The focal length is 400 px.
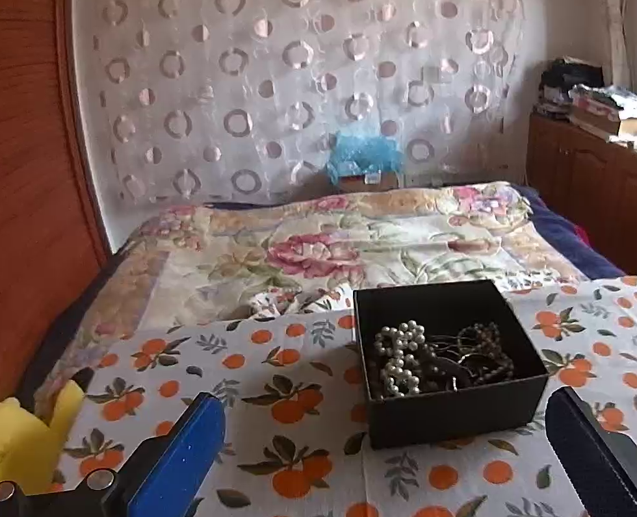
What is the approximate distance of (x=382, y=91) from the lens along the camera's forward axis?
6.345ft

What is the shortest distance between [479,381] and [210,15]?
6.647 ft

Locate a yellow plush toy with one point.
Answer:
[16,453]

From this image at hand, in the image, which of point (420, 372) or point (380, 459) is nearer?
point (380, 459)

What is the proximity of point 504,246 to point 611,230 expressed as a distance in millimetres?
808

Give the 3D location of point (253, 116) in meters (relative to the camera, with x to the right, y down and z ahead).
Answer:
(-0.346, -0.720, 1.938)

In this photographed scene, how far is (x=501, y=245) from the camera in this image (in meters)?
1.084

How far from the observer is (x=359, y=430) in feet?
0.911

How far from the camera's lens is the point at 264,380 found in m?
0.335

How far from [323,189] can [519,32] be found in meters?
1.406

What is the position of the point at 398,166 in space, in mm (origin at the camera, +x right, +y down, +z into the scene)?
(401, -475, 1985)

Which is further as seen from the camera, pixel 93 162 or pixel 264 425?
pixel 93 162

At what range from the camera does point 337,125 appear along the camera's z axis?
2009 mm

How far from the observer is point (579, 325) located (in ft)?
1.126

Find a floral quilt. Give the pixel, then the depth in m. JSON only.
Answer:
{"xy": [335, 243], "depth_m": 1.188}

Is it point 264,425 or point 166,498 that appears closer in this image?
point 166,498

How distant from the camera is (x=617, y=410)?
0.801 feet

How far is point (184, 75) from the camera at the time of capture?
180.7 centimetres

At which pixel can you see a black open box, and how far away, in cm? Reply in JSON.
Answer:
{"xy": [452, 412], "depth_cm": 24.0}

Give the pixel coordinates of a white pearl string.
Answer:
(403, 360)

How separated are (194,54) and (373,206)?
125.2cm
